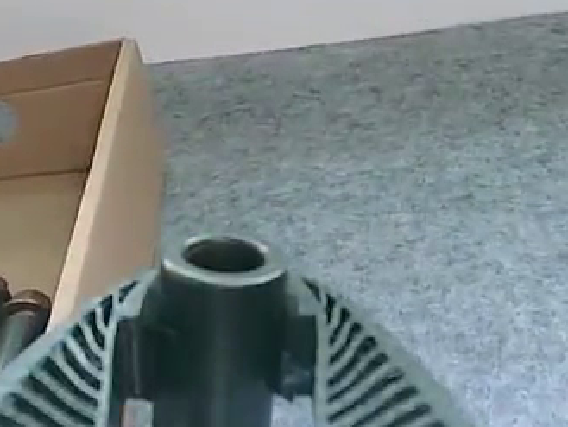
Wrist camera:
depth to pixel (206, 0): 448 millimeters
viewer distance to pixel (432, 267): 311 millimeters
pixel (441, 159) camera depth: 365 millimeters
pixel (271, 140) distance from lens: 403 millimeters
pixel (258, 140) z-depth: 405 millimeters
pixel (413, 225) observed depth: 331 millimeters
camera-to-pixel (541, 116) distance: 379 millimeters
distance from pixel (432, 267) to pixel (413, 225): 27 millimeters
